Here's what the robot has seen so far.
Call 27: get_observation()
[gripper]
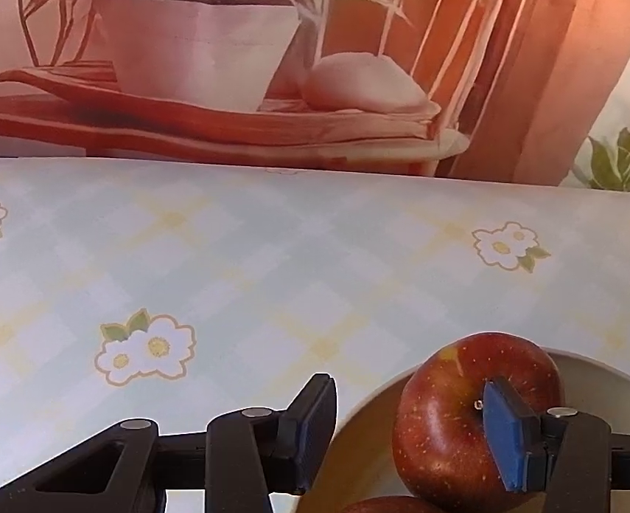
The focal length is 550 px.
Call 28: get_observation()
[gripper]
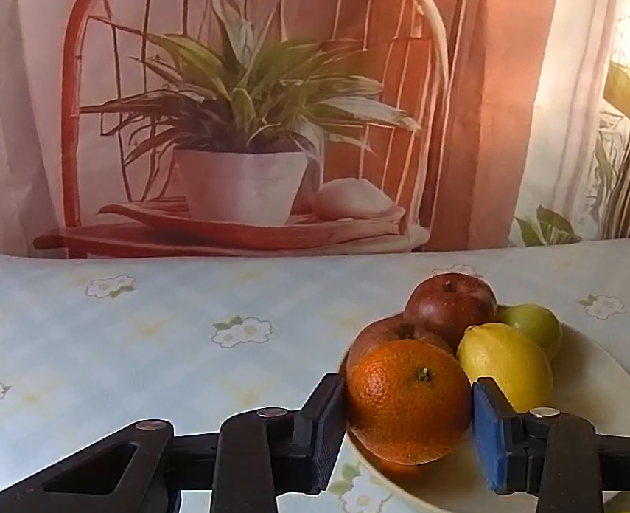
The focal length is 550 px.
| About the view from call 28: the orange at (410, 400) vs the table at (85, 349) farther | table |
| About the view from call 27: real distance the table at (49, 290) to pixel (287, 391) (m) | 0.127 |
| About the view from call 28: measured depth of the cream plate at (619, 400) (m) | 0.308 |
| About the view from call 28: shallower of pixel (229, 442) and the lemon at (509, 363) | pixel (229, 442) |
